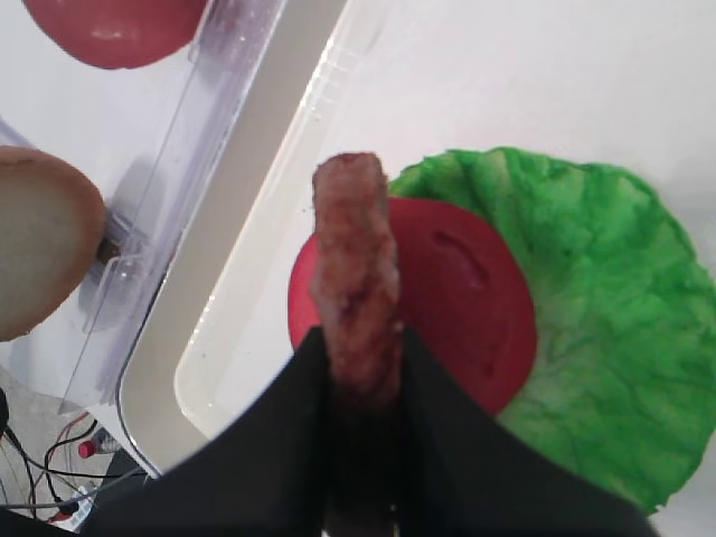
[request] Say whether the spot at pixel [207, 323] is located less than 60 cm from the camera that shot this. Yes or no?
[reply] Yes
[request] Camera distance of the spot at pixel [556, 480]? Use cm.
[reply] I'd estimate 6.4 cm.
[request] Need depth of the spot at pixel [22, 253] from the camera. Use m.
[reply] 0.234 m from the camera.
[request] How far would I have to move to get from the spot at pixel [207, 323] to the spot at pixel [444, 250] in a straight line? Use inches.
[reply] They're about 5.4 in apart.
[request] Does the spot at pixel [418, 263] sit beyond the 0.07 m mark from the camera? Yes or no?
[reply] Yes
